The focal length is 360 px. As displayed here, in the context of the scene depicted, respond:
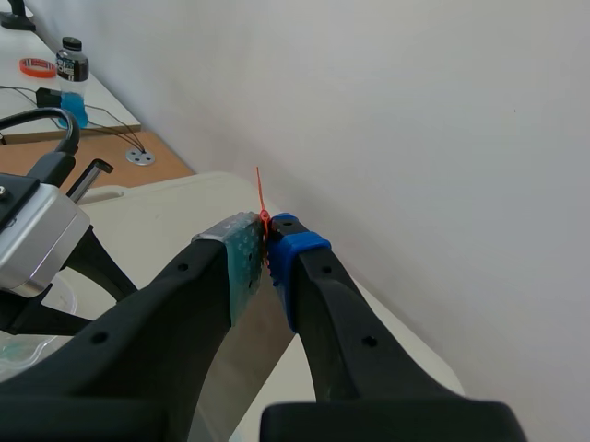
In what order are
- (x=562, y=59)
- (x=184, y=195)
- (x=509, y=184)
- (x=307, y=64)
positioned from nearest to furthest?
(x=562, y=59), (x=509, y=184), (x=184, y=195), (x=307, y=64)

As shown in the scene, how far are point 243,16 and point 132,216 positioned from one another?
487 millimetres

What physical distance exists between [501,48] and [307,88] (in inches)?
13.21

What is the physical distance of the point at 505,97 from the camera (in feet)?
1.631

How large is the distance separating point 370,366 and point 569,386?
2.257 ft

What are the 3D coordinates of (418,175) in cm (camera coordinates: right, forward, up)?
(20.0, 61.1, 7.4)

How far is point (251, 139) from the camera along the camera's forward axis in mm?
833

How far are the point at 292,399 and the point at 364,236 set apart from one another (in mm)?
379

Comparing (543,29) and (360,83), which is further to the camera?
(360,83)

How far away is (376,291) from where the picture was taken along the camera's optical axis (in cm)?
73.8

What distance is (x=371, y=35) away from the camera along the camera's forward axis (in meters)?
0.587

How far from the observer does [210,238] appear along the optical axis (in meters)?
0.103

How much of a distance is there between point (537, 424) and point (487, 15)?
0.660 m

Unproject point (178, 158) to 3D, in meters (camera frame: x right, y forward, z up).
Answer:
(-0.351, 1.034, 0.173)

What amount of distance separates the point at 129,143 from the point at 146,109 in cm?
13.0

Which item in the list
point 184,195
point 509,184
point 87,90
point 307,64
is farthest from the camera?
point 87,90

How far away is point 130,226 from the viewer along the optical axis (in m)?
0.503

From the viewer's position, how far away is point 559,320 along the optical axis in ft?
1.776

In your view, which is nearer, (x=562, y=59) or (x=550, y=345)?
(x=562, y=59)

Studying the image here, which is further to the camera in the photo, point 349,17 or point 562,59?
point 349,17

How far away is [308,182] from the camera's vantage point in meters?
0.766

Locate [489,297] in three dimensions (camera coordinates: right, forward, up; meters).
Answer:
(0.315, 0.596, -0.132)

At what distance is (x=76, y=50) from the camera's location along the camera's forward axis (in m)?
0.841
